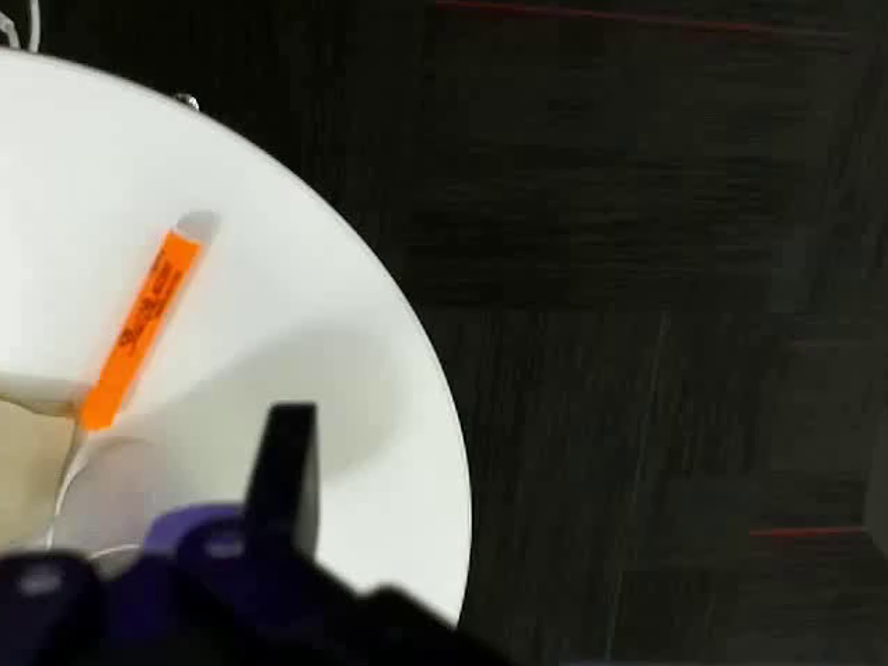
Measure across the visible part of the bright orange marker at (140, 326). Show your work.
Physical span ~ 12.2 cm
Edges: (88, 431), (185, 237)
Apparent span = sqrt((185 - 88)**2 + (431 - 237)**2) = 217 px
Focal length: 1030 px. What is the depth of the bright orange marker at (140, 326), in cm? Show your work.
Depth = focal length * physical span / apparent span = 1030 * 12.2 / 217 = 57.9 cm
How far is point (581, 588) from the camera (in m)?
1.659
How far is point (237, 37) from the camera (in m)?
1.260
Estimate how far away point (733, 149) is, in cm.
146.6
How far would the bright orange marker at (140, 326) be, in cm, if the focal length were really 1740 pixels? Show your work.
Depth = focal length * physical span / apparent span = 1740 * 12.2 / 217 = 97.8 cm
